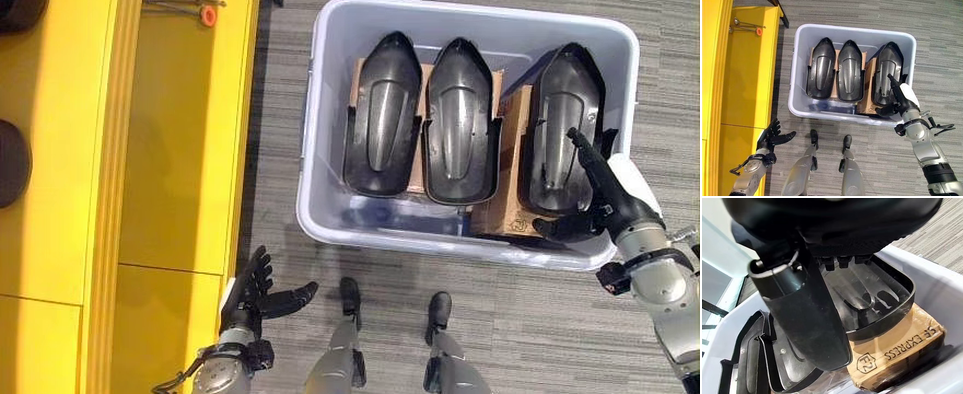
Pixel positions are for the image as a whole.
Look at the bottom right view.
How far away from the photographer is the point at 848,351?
99mm

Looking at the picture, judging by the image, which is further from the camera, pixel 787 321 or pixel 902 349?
pixel 902 349

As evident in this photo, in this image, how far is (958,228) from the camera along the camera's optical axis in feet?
2.573

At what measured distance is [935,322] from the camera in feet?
0.532

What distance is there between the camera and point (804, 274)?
0.062 metres

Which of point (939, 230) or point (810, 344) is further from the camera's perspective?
point (939, 230)

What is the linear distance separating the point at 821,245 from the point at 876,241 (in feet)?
0.091

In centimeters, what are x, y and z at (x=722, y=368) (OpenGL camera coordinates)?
(-29.7, -18.7, -33.2)

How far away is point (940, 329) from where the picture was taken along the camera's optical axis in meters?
0.155

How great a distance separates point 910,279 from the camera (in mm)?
170

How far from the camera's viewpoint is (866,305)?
203 mm

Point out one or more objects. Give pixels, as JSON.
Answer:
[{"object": "cardboard carton", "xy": [898, 349]}]

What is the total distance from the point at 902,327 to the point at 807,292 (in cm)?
17.1

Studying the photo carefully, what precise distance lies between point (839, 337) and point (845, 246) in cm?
5.9

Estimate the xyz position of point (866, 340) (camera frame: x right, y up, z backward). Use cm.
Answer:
(5.4, -6.4, -19.3)

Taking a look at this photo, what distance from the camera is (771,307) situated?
0.063m

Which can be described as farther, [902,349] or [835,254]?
[902,349]

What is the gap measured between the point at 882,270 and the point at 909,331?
10.9cm
